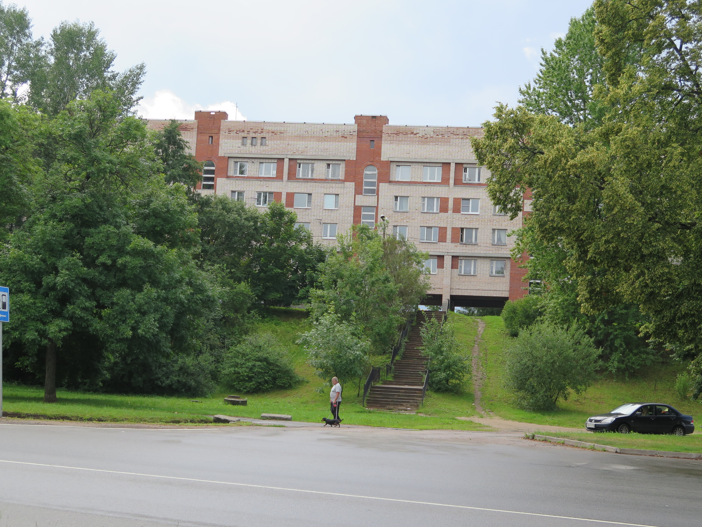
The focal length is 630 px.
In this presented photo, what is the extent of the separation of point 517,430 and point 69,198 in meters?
18.7

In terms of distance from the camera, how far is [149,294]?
70.9ft

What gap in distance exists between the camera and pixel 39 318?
68.2 ft

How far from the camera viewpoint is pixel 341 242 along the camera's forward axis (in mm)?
41641

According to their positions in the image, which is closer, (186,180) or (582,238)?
(582,238)

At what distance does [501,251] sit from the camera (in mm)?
53302

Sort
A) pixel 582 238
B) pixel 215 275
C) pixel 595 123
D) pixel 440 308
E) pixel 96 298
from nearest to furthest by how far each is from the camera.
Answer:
pixel 582 238 < pixel 96 298 < pixel 595 123 < pixel 215 275 < pixel 440 308

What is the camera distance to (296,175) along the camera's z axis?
184 feet

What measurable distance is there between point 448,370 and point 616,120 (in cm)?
1958

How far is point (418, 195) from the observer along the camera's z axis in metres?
54.5

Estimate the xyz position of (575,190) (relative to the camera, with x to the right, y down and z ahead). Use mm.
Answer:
(5561, -1799, 15622)

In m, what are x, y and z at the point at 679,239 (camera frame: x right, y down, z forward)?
(8.26, -0.60, 15.95)

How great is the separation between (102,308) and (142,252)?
120 inches

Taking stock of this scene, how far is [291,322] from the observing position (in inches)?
1902

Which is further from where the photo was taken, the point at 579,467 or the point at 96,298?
the point at 96,298

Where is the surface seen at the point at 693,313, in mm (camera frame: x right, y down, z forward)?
(8483, 1240, 15714)

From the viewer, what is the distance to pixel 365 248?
38600 mm

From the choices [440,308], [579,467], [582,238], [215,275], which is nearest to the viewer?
[579,467]

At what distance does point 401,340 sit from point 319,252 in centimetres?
1431

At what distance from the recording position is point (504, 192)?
705 inches

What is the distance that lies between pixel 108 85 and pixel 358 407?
26483 millimetres

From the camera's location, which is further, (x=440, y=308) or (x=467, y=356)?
(x=440, y=308)

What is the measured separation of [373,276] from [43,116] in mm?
19342
